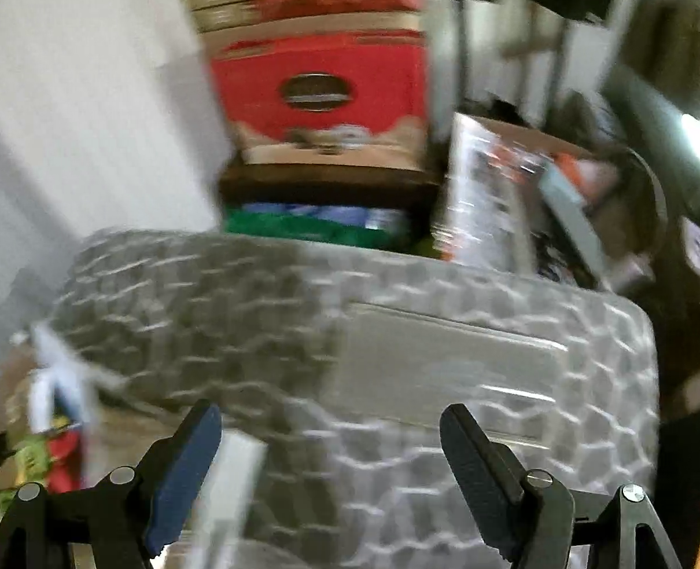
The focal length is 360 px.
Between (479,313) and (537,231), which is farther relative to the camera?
(537,231)

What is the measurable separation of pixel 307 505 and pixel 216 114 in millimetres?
683

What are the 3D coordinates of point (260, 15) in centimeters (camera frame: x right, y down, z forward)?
(-14.3, -46.3, 46.6)

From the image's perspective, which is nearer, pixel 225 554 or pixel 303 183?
pixel 225 554

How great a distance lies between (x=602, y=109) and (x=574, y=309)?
2.396ft

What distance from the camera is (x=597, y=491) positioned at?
0.17 metres

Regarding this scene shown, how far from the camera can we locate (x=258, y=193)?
2.181 feet

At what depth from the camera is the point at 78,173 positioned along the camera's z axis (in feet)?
1.10

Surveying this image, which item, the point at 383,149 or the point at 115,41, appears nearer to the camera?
the point at 115,41

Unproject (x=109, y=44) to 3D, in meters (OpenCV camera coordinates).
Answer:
(-0.306, -0.326, 0.307)

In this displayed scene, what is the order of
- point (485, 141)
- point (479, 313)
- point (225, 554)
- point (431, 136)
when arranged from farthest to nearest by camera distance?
point (431, 136), point (485, 141), point (479, 313), point (225, 554)

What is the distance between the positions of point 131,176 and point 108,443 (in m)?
0.38

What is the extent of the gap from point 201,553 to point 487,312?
261 mm

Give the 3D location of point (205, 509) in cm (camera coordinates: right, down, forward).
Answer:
(-9.4, 14.7, 18.7)

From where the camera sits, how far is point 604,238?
1.607 feet

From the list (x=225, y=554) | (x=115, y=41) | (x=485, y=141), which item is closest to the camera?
(x=225, y=554)

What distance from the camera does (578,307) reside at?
0.804 ft

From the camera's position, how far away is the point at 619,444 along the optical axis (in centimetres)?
18.5

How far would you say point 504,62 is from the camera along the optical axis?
2.474 feet

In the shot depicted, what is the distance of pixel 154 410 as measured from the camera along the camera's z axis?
230 millimetres

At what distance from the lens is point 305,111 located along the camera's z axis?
0.53 m

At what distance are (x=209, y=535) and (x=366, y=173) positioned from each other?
58.3 centimetres

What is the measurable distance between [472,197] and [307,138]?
0.29 meters
